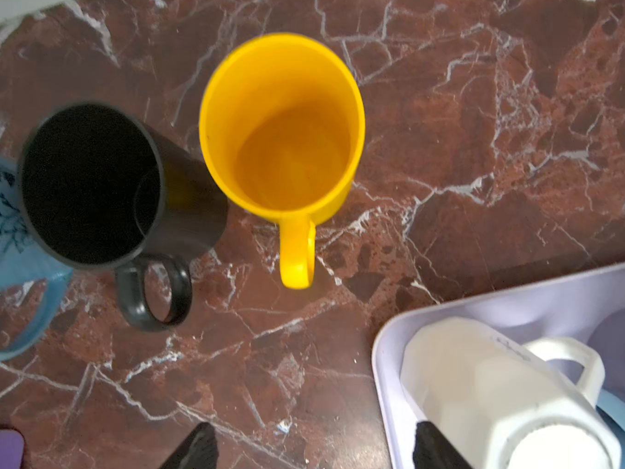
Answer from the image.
Query: Move the end effector until it points at the black mug at <99, 183> — how far in each direction, sideways and vertical? Use a full sentence.
Result: Aligning the claw with the black mug at <99, 183> in the gripper frame takes 6 in left and 2 in up.
Query: How far forward must the end effector still travel before its fingertips draw level with the black mug at <99, 183>? Use a full sentence.
Result: Measured along the approach axis, the fingertips are short of the black mug at <99, 183> by 6 in.
